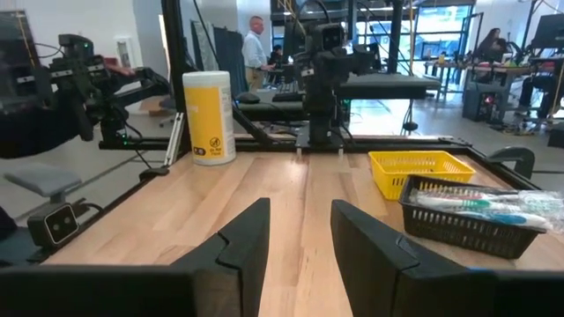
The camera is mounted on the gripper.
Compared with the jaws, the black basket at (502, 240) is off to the right.
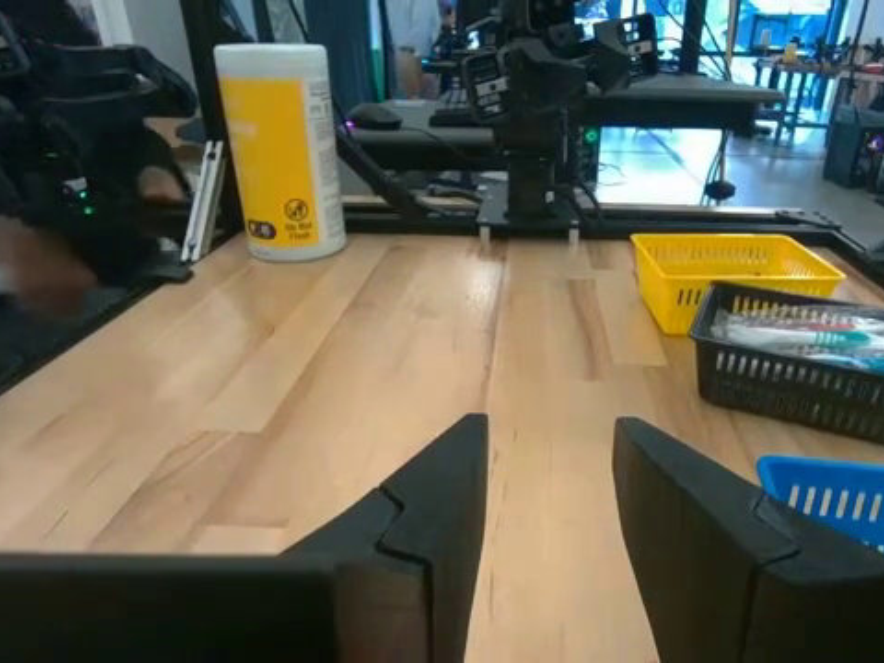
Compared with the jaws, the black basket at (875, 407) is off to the right.
